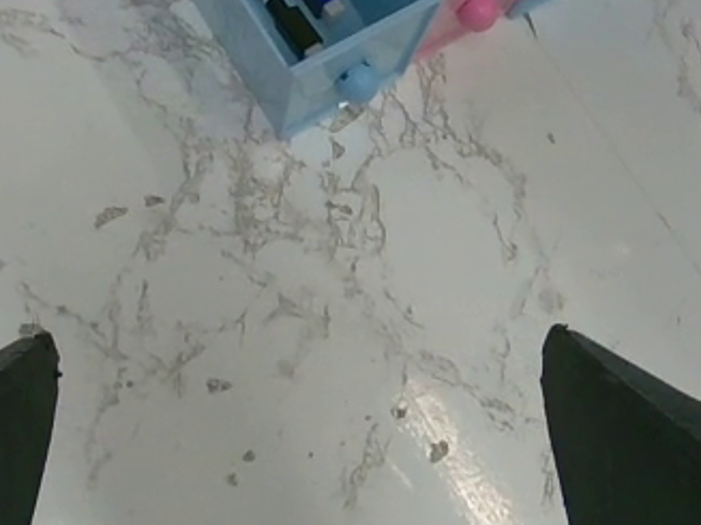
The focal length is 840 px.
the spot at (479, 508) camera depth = 15.1 in
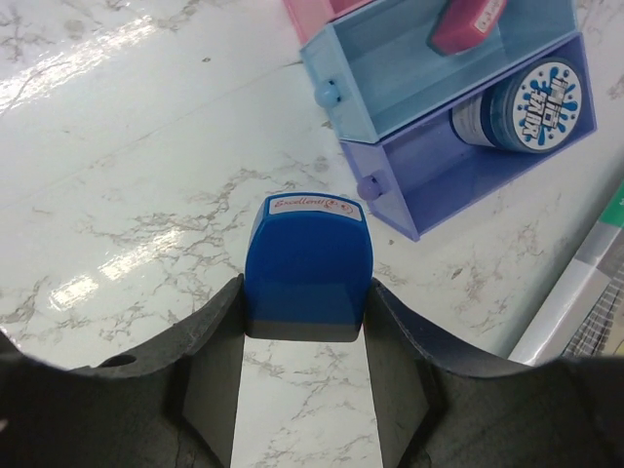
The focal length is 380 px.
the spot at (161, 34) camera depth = 10.4 in
